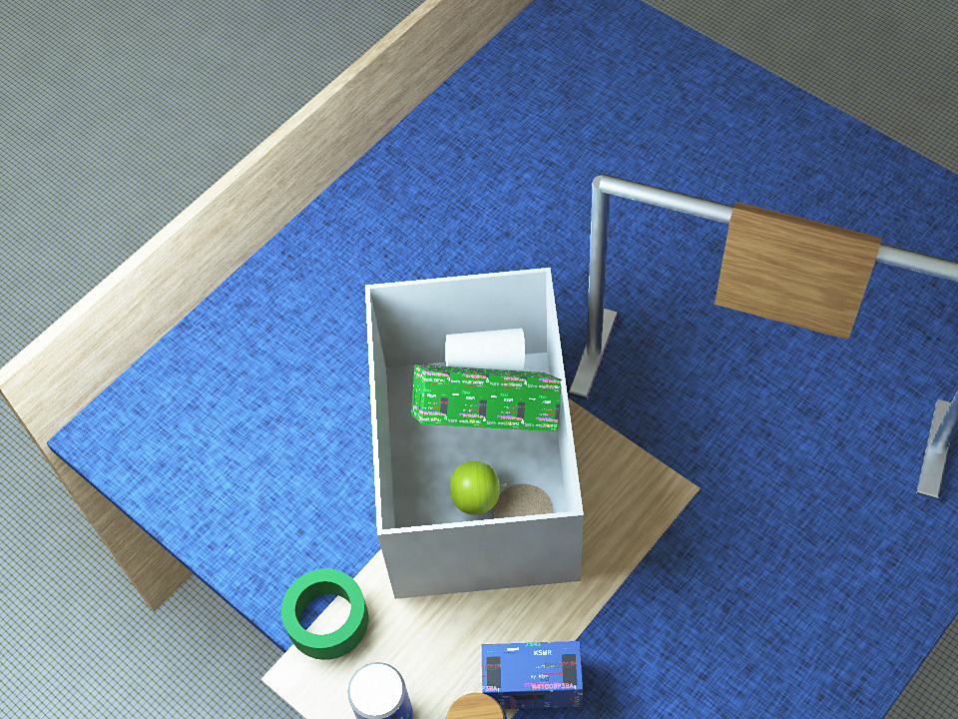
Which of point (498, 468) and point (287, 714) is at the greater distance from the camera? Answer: Point (287, 714)
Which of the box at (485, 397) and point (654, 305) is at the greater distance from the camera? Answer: Point (654, 305)
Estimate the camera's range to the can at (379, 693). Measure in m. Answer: 1.74 metres
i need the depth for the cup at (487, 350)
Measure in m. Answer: 1.91 metres
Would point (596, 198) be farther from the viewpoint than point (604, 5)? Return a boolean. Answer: False
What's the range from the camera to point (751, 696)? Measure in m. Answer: 1.83 metres
